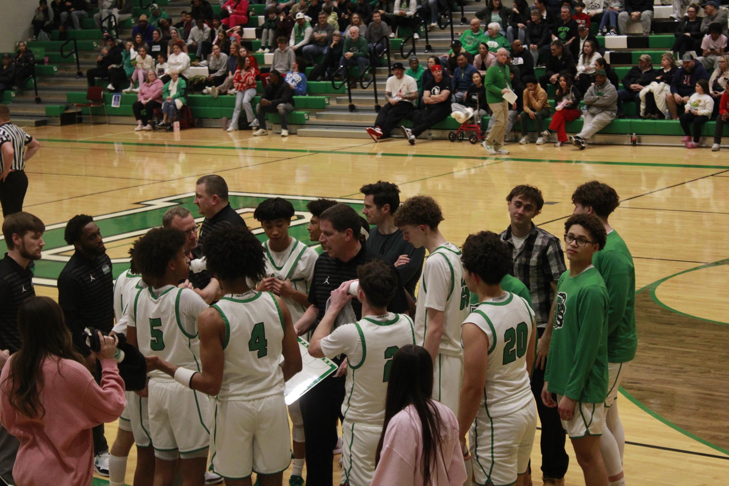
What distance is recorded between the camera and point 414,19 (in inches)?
792

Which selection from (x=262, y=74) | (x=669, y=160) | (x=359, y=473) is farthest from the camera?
(x=262, y=74)

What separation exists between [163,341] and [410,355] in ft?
4.55

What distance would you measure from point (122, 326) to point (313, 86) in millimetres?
17044

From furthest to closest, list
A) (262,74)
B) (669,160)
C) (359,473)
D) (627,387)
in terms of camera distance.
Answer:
1. (262,74)
2. (669,160)
3. (627,387)
4. (359,473)

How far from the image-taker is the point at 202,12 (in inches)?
931

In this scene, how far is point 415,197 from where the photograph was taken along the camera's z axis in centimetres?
402

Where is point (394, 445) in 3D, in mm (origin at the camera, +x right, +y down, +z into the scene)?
(96, 654, 2693)

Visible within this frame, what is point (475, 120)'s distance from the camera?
16.7 meters

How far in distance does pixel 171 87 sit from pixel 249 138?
3751 mm

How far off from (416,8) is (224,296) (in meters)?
18.1

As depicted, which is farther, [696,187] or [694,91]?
[694,91]

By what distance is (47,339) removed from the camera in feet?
9.87

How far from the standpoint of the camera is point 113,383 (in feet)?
10.1

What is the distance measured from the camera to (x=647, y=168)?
43.0 feet

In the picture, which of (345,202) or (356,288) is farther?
(345,202)

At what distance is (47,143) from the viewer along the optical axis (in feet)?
63.4

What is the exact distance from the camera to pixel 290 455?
138 inches

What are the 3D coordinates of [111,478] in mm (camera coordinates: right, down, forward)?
(-1267, 1177, 4160)

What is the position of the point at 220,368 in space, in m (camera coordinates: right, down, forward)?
(-0.57, 0.50, 3.28)

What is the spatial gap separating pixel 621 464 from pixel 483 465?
2.99 feet

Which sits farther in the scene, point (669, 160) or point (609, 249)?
point (669, 160)

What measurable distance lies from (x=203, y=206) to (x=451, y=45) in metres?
13.1
